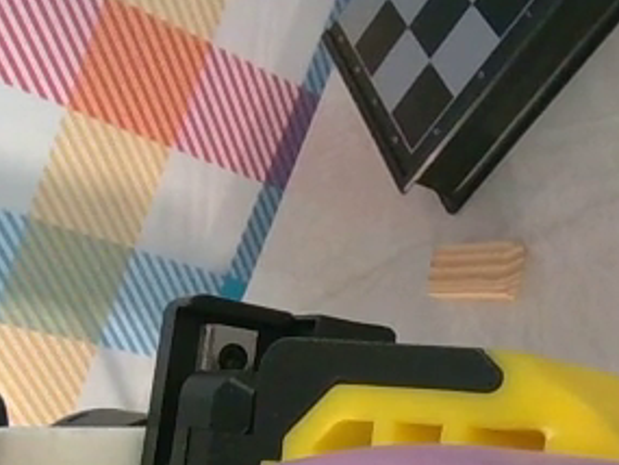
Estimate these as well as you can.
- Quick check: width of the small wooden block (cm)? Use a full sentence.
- The width across the small wooden block works out to 3.3 cm.
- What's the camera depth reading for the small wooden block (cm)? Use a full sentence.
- The camera is separated from the small wooden block by 47.6 cm.
